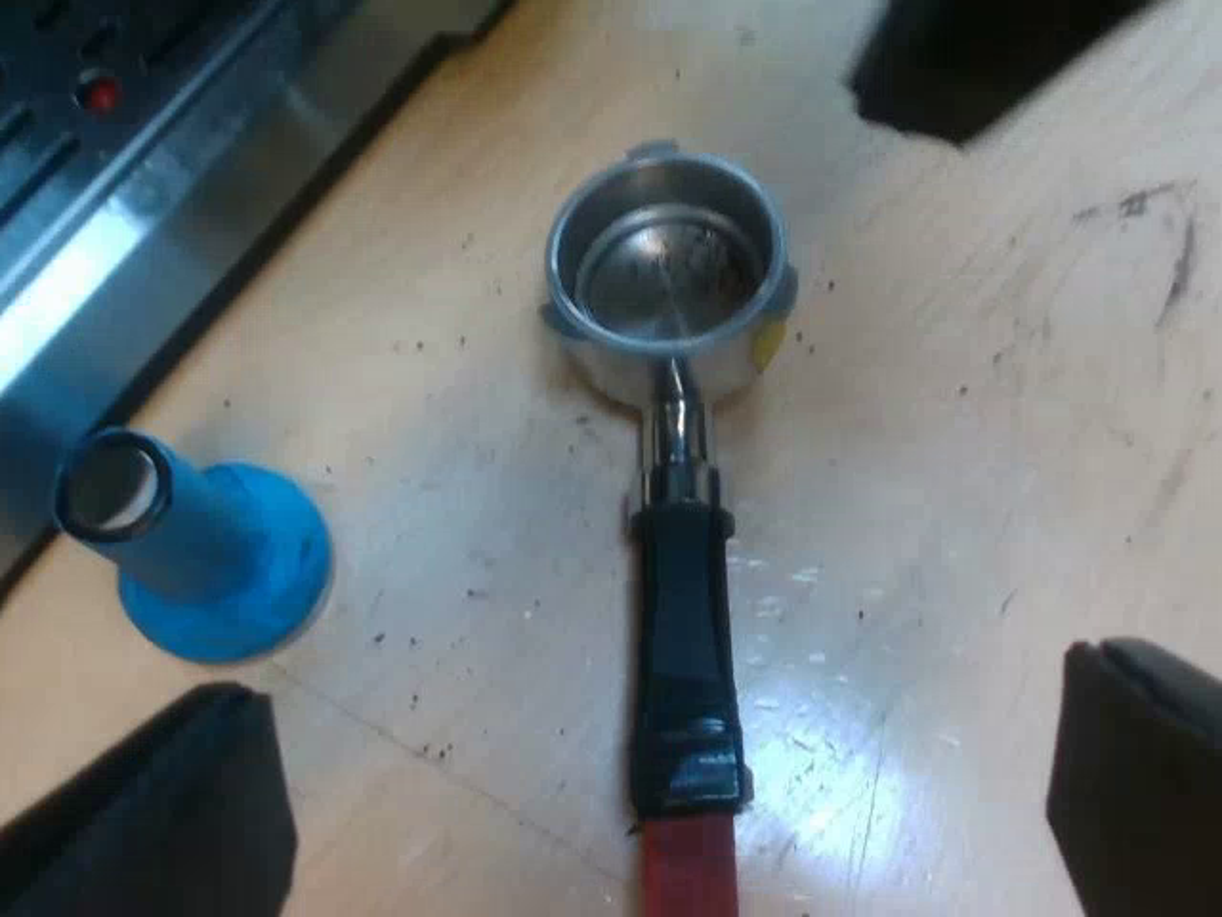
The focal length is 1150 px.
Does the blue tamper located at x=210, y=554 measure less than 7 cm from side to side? Yep.
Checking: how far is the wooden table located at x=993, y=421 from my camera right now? 30.5 cm.
